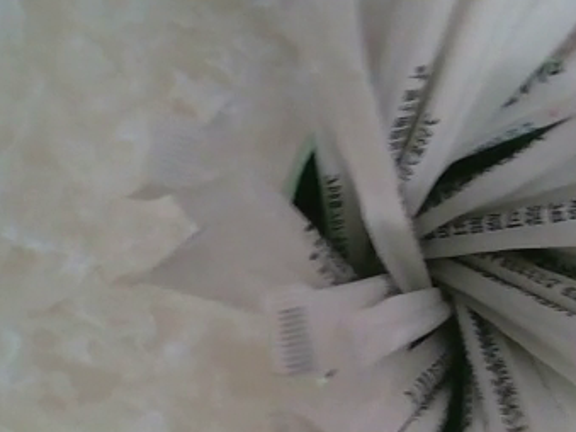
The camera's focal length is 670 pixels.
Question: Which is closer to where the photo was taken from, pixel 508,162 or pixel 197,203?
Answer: pixel 197,203

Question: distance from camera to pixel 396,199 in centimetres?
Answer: 14.9 cm

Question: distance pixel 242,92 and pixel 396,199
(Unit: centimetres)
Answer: 18.8 cm

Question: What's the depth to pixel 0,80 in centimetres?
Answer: 31.9 cm

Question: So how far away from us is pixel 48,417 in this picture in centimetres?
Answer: 29.5 cm

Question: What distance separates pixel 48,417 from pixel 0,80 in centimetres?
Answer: 15.0 cm

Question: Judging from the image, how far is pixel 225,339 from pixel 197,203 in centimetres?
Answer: 21.0 cm

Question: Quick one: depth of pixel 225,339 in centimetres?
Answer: 30.3 cm

